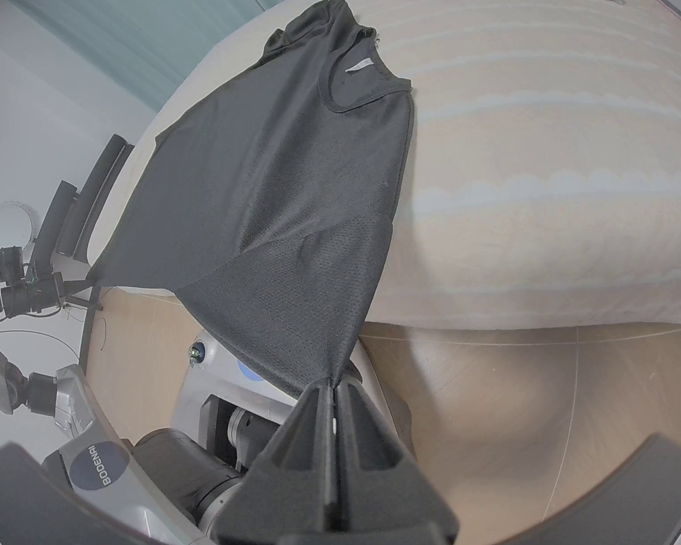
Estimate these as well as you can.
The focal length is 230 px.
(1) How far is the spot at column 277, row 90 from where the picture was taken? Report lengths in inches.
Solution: 9.8
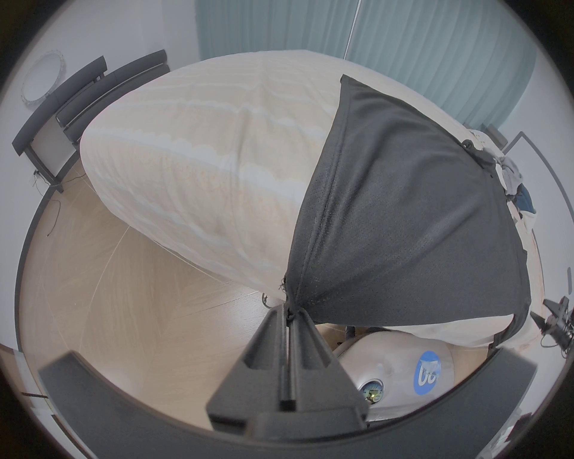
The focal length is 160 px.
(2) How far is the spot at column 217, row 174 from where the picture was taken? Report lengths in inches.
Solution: 4.2
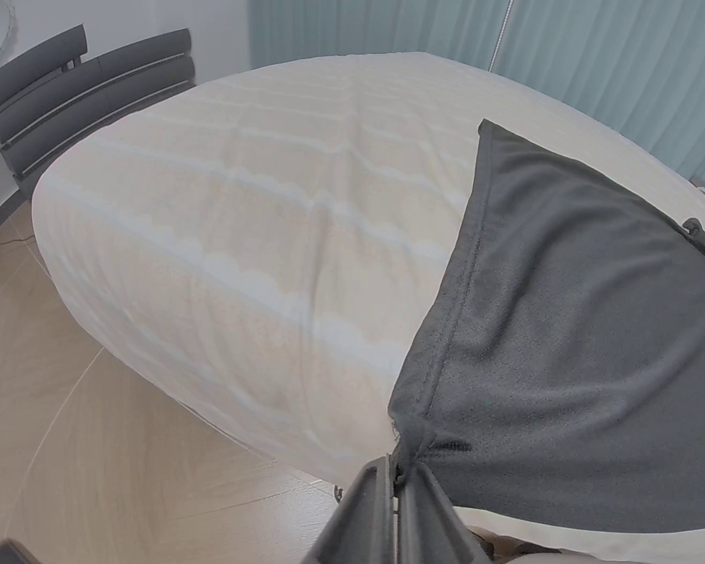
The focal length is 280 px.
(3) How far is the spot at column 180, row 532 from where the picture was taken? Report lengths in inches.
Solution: 13.4
